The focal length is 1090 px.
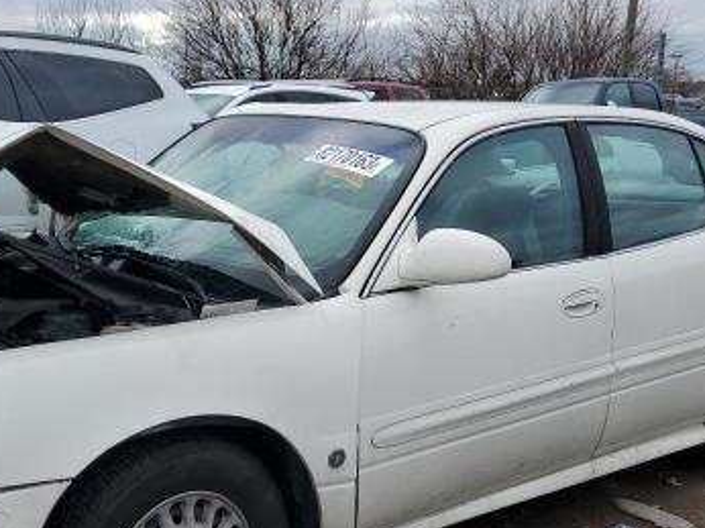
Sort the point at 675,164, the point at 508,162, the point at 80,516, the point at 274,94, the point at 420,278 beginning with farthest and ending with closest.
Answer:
the point at 274,94 > the point at 675,164 > the point at 508,162 > the point at 420,278 > the point at 80,516

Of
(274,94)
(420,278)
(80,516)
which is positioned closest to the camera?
(80,516)

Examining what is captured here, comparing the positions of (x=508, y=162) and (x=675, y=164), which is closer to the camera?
(x=508, y=162)

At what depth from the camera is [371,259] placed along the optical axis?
331cm

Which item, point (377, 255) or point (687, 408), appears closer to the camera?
point (377, 255)

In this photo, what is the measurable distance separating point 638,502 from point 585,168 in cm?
149

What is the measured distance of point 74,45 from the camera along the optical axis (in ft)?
22.6

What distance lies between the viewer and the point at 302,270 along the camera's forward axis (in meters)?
3.16

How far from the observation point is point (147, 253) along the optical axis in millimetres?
3526

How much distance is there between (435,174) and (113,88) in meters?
3.92

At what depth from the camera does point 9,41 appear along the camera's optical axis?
258 inches

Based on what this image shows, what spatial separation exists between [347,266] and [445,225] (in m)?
0.42

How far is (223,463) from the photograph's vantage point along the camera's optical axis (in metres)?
2.88

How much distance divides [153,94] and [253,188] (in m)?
3.62

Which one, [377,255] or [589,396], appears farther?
[589,396]

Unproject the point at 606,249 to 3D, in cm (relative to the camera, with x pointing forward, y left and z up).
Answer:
(404, -91, 5)

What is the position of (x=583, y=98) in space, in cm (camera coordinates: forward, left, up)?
(1553, -315, 225)

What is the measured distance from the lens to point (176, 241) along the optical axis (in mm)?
3592

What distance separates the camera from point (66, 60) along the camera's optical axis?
6774mm

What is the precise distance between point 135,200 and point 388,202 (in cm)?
78

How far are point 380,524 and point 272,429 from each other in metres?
0.58

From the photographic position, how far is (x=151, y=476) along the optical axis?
2.72m

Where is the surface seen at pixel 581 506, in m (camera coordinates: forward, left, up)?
(4.57, -0.95, -1.01)
